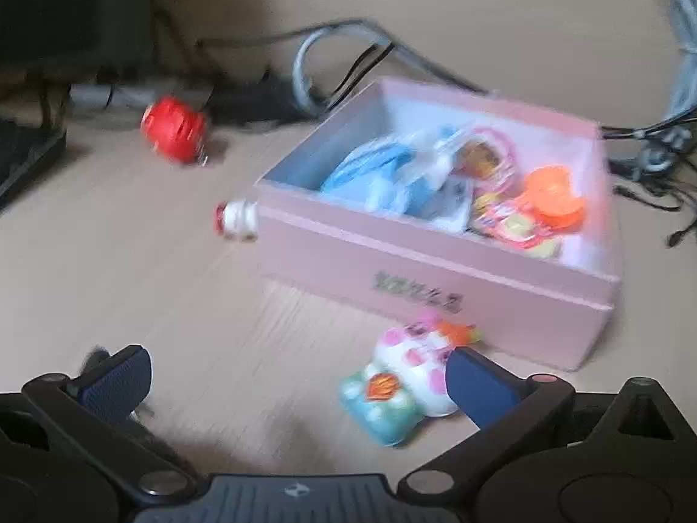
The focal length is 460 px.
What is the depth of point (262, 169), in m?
0.380
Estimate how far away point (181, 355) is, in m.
0.232
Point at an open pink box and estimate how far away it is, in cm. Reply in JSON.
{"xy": [443, 269], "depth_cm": 20.5}
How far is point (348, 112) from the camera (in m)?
0.319
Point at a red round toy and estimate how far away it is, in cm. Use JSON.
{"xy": [176, 129], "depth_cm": 37.7}
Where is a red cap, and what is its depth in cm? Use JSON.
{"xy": [219, 220], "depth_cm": 29.7}
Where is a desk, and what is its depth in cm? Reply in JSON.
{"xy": [97, 269], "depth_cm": 29.1}
